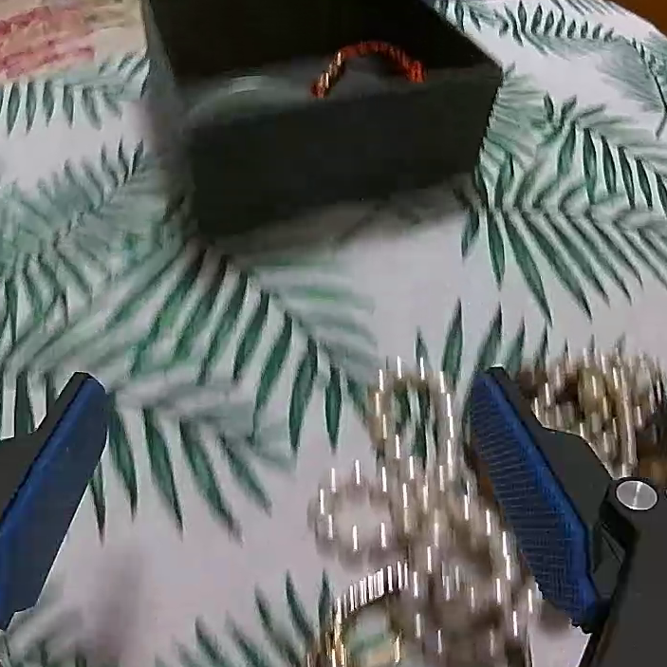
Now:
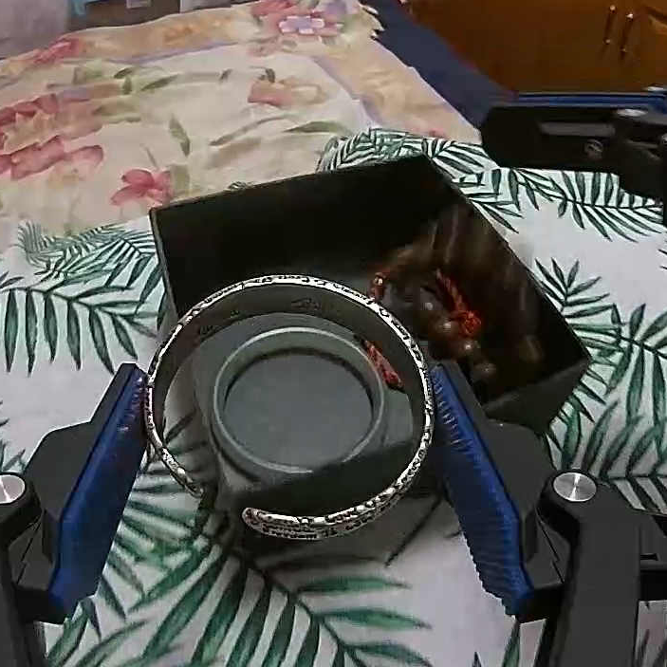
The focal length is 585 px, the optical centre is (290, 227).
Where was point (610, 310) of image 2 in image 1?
[543, 98]
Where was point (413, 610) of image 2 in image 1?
[358, 288]
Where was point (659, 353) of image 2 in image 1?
[591, 131]
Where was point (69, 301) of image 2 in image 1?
[64, 87]
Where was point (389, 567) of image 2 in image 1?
[336, 251]
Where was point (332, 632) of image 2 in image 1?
[281, 304]
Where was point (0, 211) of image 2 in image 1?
out of view
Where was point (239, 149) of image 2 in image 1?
hidden
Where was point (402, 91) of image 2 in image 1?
hidden
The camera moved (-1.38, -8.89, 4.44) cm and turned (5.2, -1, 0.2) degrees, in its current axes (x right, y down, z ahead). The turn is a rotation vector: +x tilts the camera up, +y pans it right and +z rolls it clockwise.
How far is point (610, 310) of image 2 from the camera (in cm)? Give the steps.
In image 1: (543, 98)
Lens distortion: too large to triangulate
Estimated depth ≈ 26.6 cm
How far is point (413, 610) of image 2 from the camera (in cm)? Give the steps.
In image 1: (358, 288)
Lens distortion: too large to triangulate
Estimated depth ≈ 16.6 cm
